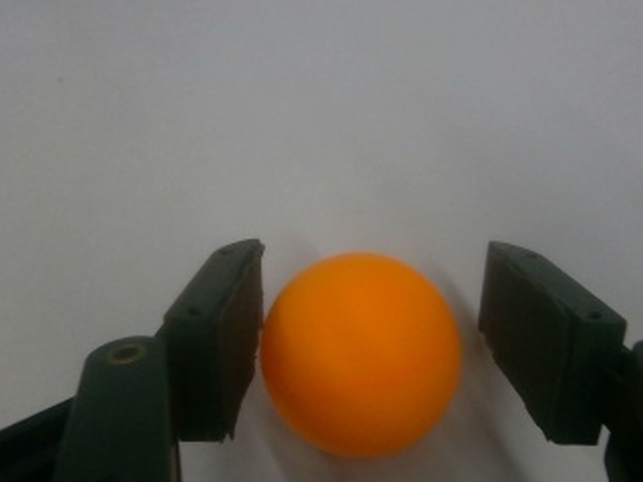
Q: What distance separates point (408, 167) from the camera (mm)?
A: Around 137 millimetres
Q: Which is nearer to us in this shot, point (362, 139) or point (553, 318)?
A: Point (553, 318)
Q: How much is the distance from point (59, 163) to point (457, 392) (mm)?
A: Around 138 millimetres
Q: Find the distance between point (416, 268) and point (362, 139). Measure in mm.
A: Around 47 millimetres
